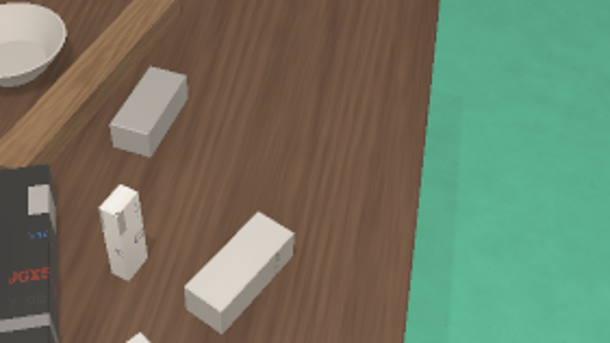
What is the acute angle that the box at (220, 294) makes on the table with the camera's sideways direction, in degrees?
Approximately 55°.

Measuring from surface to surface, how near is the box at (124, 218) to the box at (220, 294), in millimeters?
Approximately 38 millimetres.

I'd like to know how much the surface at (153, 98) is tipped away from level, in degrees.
Approximately 1°.

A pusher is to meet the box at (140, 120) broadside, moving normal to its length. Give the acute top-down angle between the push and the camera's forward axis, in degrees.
Approximately 72°.

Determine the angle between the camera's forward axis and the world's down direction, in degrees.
Approximately 42°.

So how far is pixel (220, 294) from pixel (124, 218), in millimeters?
Approximately 65 millimetres.

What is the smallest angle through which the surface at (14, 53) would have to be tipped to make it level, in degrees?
Approximately 1°.

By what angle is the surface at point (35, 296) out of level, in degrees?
Approximately 1°.

